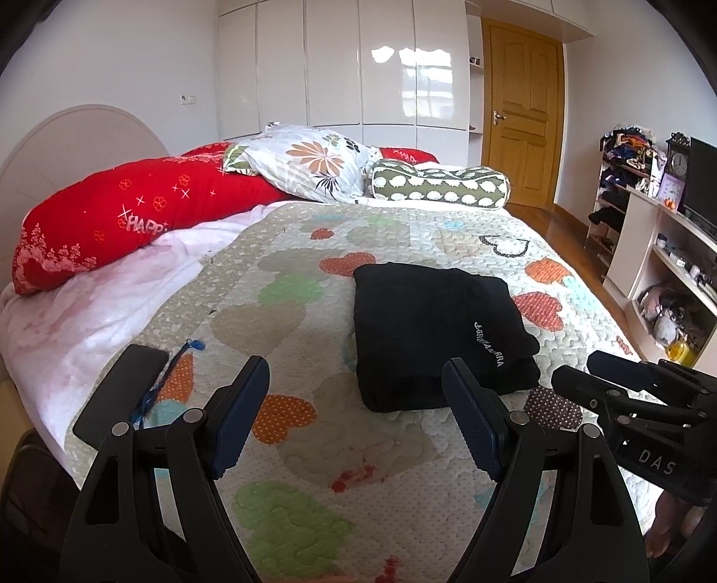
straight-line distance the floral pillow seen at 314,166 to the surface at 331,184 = 7.8 centimetres
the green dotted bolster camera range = 70.3 centimetres
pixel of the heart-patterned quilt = 291,305
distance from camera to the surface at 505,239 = 51.6 centimetres
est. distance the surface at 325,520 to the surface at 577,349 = 34.1 centimetres
